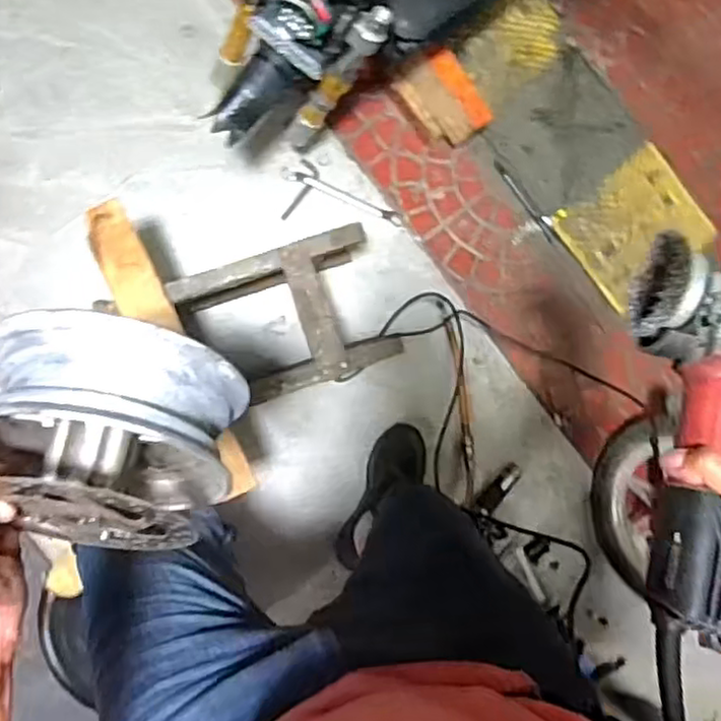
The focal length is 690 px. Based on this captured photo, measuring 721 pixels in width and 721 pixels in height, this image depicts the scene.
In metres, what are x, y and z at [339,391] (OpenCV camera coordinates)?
(-0.042, 0.058, 1.357)

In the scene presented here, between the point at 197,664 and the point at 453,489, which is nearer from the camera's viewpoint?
the point at 197,664

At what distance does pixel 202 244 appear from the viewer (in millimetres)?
1350

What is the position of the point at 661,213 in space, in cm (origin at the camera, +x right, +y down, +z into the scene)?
(61.4, -30.3, 142.9)

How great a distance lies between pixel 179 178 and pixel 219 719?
3.347ft

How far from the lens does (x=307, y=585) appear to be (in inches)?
52.37

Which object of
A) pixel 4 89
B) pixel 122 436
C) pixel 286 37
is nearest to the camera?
pixel 122 436

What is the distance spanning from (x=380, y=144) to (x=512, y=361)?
50.3 cm

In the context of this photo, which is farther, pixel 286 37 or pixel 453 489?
pixel 453 489

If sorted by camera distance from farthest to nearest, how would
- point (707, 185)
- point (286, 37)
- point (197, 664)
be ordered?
1. point (707, 185)
2. point (286, 37)
3. point (197, 664)

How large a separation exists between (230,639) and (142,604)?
95mm

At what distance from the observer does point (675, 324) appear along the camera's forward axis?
1.732 ft

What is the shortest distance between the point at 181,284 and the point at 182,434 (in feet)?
2.144

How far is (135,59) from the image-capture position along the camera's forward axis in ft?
4.131

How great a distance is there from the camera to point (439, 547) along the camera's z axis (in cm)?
87.5

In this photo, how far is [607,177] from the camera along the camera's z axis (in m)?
1.421

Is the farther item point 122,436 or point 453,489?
point 453,489

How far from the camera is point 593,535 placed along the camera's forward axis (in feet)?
4.530

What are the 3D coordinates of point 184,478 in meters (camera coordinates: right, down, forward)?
(-0.123, 0.081, 0.486)

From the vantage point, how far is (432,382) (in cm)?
133.7

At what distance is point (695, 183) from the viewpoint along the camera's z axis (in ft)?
4.950

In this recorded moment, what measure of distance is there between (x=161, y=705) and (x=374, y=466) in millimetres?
784

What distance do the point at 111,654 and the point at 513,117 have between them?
1.192m
